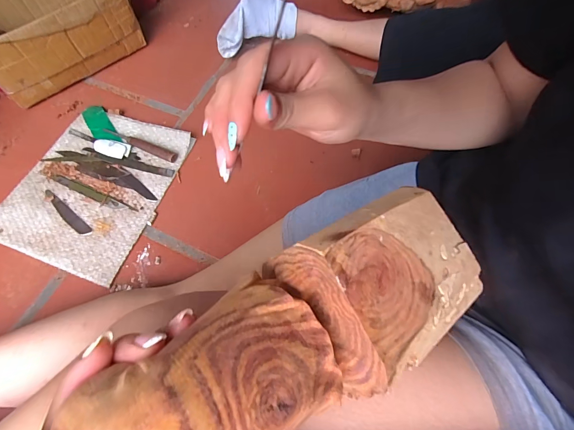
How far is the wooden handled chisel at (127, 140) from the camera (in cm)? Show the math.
Opposite edges: (70, 128), (177, 156)
Physical span ~ 21.8 cm
Apparent span = sqrt((177 - 70)**2 + (156 - 128)**2) = 111 px
Focal length ~ 320 px
Distance from the camera = focal length * physical span / apparent span = 320 * 21.8 / 111 = 62.8 cm
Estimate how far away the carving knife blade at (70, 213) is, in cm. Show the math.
Opposite edges: (44, 192), (88, 234)
Physical span ~ 11.0 cm
Apparent span = sqrt((88 - 44)**2 + (234 - 192)**2) = 61 px
Distance from the camera = focal length * physical span / apparent span = 320 * 11.0 / 61 = 57.7 cm
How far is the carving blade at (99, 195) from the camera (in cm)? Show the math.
Opposite edges: (55, 175), (134, 210)
Physical span ~ 15.9 cm
Apparent span = sqrt((134 - 55)**2 + (210 - 175)**2) = 86 px
Distance from the camera = focal length * physical span / apparent span = 320 * 15.9 / 86 = 59.2 cm
